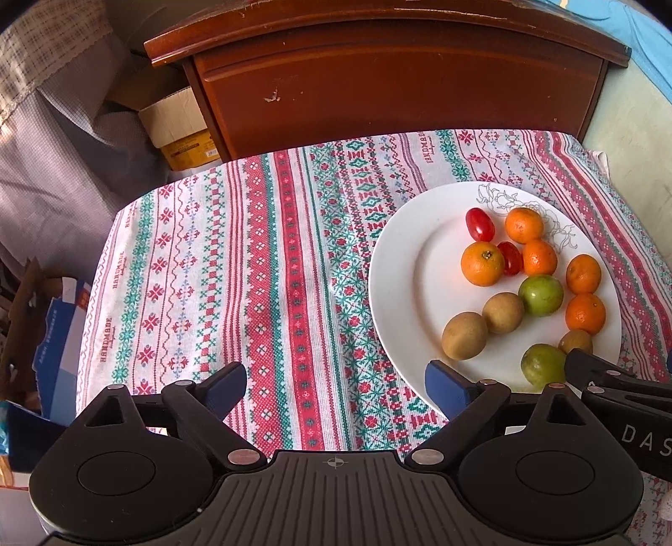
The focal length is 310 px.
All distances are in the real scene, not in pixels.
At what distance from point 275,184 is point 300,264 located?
97 millimetres

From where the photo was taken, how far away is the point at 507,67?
217mm

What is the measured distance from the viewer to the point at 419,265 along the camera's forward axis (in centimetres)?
21.8

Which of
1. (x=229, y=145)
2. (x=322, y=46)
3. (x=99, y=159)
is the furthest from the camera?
(x=99, y=159)

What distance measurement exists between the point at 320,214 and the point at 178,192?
15.3cm

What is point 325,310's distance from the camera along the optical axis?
21.4cm

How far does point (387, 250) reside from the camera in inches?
8.59

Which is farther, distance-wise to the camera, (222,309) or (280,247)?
(280,247)

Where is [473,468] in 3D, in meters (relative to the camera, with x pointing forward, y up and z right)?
(0.054, -0.037, 0.029)

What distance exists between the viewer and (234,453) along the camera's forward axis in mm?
61

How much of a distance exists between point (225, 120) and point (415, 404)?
0.30m

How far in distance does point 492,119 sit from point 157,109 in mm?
438

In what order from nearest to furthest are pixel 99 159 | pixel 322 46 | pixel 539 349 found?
pixel 539 349, pixel 322 46, pixel 99 159

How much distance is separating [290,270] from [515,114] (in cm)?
29.7

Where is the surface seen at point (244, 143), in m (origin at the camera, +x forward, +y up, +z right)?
(0.290, 0.152, -0.096)

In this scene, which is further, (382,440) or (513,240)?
(513,240)

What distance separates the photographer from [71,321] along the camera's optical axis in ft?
1.16

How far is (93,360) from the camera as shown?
0.21 m

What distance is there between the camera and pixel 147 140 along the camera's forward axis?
37.9 cm

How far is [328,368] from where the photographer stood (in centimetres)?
19.4

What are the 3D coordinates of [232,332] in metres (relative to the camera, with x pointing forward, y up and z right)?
(0.210, -0.030, -0.073)

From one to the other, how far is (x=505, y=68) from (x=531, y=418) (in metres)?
0.32

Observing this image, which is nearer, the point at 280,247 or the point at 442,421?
the point at 442,421
